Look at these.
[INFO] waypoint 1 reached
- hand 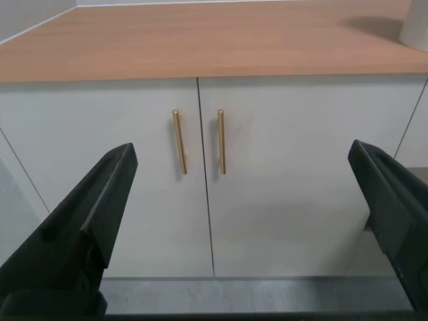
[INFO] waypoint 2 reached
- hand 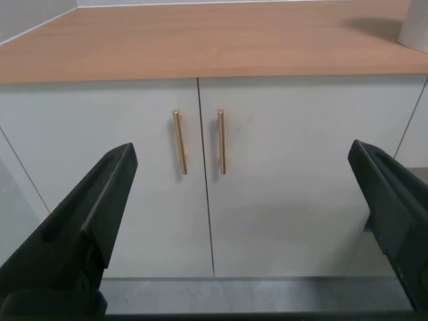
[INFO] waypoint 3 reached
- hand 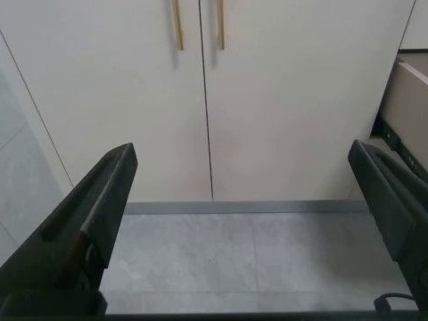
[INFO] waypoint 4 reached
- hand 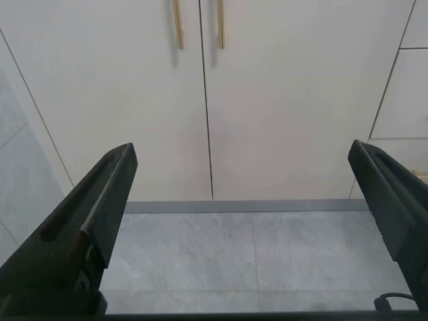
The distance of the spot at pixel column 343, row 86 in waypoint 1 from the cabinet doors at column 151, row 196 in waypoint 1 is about 471 millimeters.
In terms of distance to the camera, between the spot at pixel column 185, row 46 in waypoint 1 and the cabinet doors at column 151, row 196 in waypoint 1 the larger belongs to the cabinet doors at column 151, row 196 in waypoint 1.
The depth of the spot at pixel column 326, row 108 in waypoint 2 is 525 millimeters.
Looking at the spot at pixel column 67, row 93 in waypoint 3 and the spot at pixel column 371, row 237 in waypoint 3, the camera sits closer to the spot at pixel column 67, row 93 in waypoint 3.
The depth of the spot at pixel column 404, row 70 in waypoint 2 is 461 millimeters.
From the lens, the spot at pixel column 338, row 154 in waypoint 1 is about 593 millimeters away.
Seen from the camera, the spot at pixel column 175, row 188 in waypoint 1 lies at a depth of 664 millimeters.
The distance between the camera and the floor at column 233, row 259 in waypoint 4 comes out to 855 millimeters.
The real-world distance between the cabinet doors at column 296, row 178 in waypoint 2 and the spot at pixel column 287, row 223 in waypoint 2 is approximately 159 millimeters.
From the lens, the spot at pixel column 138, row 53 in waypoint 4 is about 604 millimeters away.
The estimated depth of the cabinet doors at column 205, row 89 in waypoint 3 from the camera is 650 millimeters.
